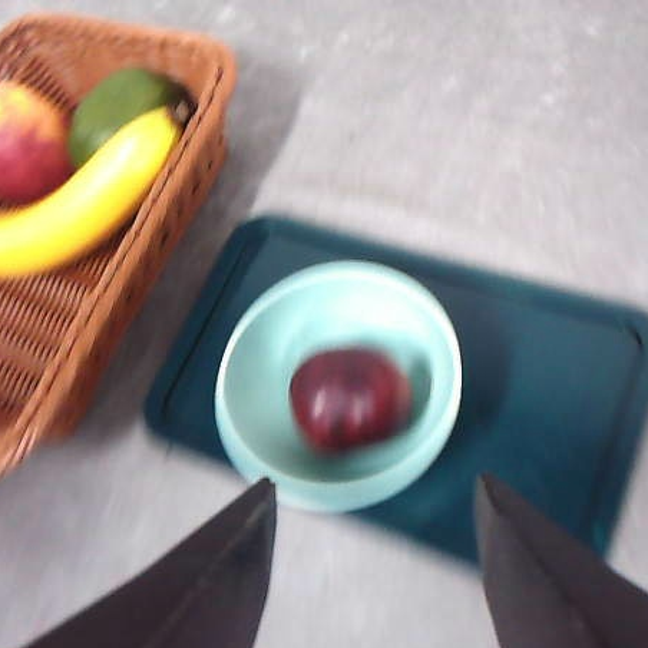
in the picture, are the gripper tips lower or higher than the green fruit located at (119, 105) lower
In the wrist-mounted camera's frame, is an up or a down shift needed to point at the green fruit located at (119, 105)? up
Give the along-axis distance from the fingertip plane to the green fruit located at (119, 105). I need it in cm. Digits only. 31.9
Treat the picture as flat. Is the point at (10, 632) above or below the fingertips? below
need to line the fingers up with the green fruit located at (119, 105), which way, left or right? left
